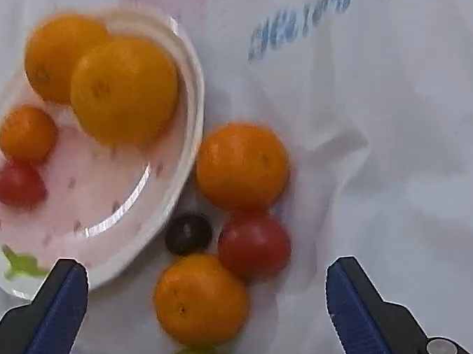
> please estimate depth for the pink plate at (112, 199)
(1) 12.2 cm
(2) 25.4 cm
(2)
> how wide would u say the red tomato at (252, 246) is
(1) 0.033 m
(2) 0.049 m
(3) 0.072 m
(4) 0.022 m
(1)
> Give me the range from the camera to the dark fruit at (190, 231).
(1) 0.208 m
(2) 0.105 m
(1)
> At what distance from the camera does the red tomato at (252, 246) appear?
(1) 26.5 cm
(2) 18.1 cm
(2)
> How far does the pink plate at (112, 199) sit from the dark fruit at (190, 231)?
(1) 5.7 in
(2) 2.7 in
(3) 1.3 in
(2)
